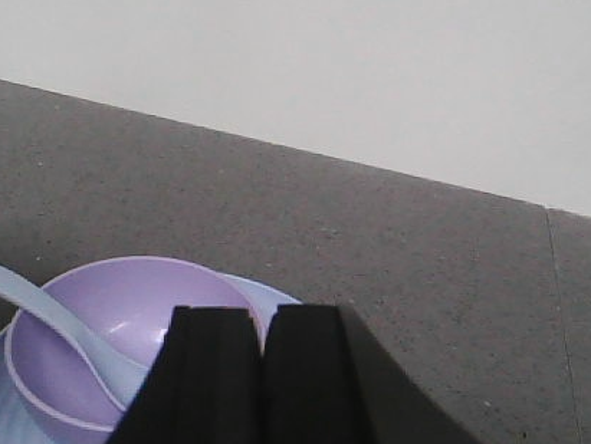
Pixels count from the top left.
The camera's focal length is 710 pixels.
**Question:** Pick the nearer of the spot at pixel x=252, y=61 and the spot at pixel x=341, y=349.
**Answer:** The spot at pixel x=341, y=349

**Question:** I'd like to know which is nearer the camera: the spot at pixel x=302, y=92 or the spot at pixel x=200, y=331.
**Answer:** The spot at pixel x=200, y=331

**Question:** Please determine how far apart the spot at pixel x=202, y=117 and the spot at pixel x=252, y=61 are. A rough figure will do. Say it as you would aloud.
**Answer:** Eighty-eight millimetres

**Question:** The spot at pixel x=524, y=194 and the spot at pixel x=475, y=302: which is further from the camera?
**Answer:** The spot at pixel x=524, y=194

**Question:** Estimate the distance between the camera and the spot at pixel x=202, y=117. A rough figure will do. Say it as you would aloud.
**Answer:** Seven hundred fifty-two millimetres

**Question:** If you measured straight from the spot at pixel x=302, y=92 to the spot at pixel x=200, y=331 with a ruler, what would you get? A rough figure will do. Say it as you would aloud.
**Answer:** Six hundred twenty-four millimetres

